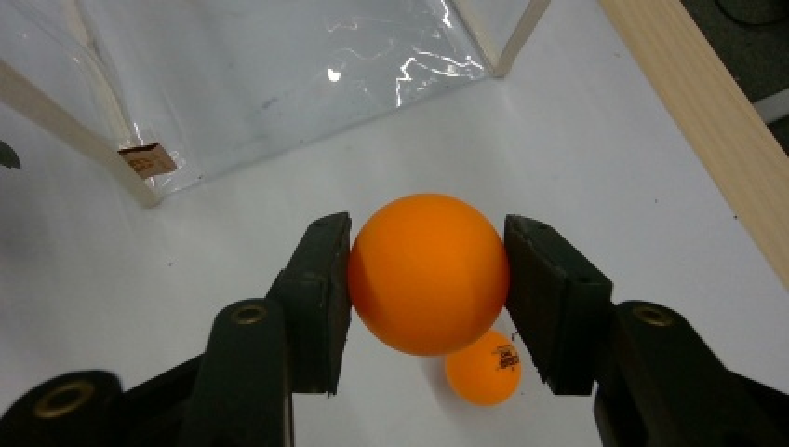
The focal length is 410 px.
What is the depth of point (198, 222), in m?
0.24
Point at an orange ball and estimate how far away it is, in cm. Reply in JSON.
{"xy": [428, 272], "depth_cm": 8.0}
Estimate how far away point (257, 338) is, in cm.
6.2
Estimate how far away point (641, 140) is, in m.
0.28
